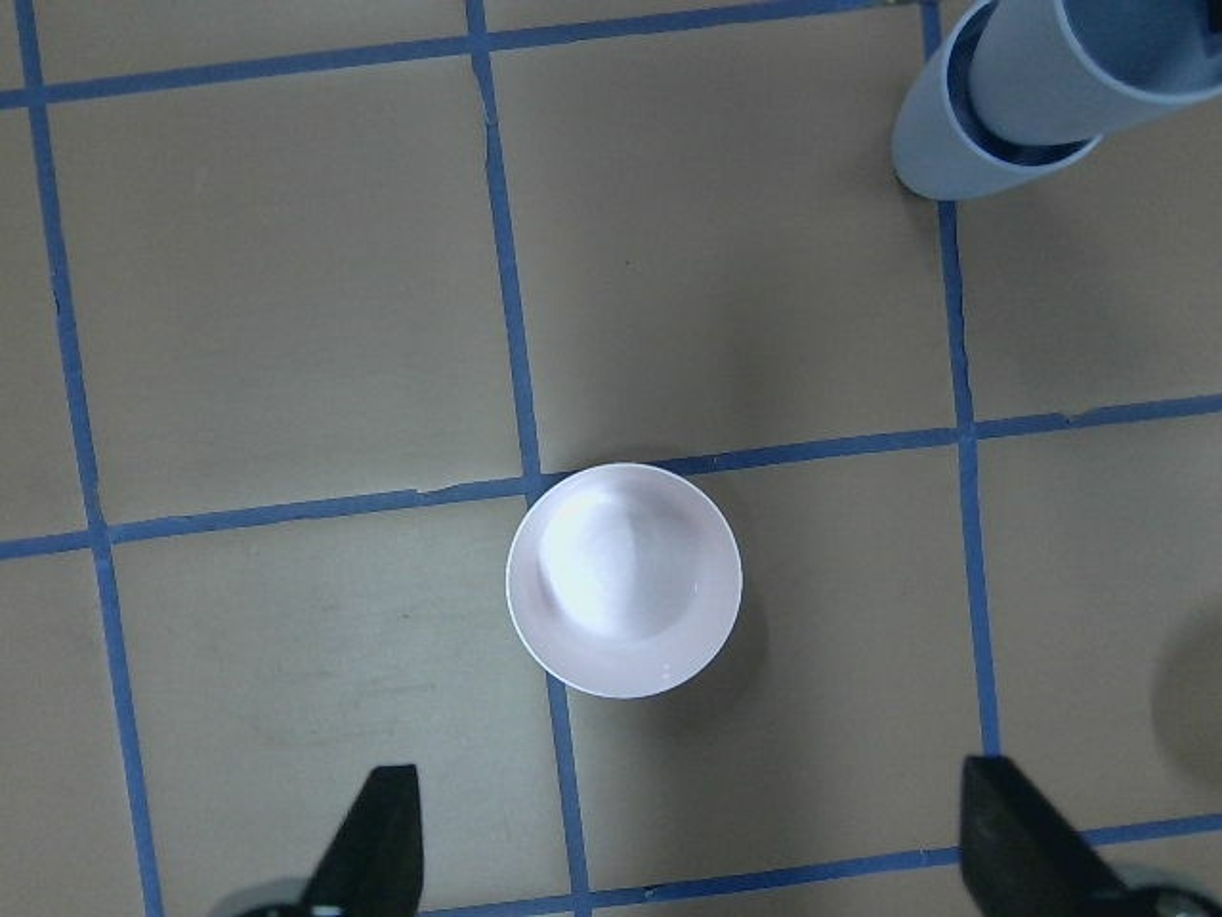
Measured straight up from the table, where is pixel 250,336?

~0.000 metres

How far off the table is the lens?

~0.488 metres

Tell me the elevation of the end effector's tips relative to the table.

~0.331 metres

